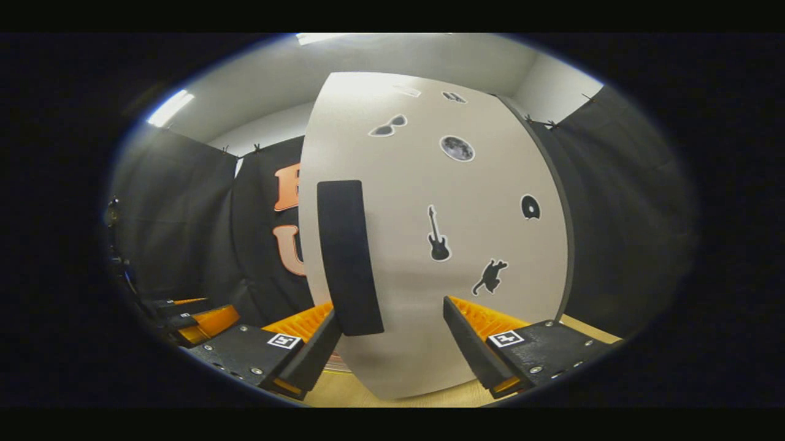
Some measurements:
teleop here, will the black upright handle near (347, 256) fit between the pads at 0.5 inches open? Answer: No
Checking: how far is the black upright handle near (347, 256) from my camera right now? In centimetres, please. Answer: 13.1
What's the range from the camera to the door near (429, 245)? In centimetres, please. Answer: 18.0
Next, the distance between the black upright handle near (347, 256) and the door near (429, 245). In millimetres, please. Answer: 82
